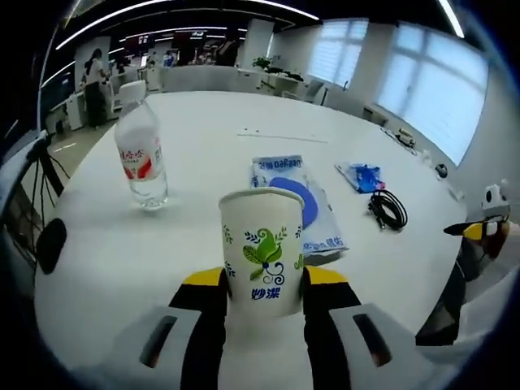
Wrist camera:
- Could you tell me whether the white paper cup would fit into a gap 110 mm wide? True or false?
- True
